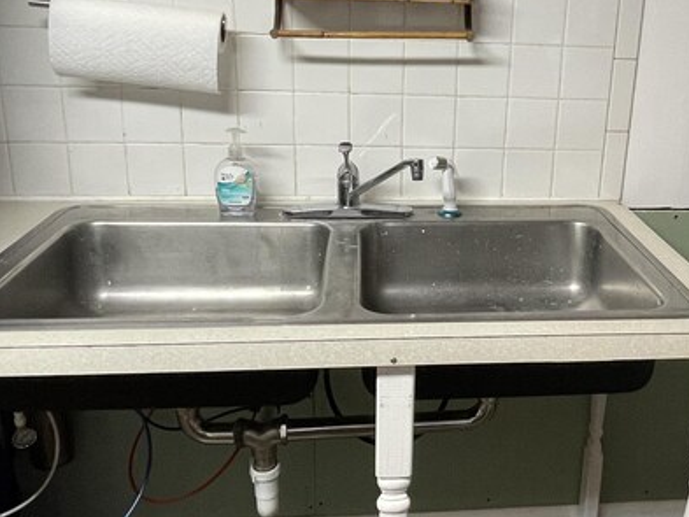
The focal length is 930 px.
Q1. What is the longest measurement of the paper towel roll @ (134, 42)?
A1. approximately 0.9 feet

